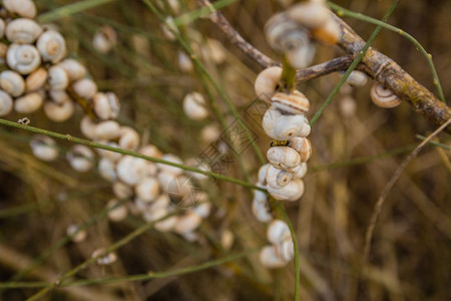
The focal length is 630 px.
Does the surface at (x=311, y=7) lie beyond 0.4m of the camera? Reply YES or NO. NO
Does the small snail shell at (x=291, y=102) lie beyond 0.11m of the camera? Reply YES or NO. YES
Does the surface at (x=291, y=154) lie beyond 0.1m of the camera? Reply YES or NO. YES
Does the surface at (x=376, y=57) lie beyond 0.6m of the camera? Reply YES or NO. NO
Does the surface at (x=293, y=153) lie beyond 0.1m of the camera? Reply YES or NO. YES
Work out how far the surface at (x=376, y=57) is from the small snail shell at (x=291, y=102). 2.8in
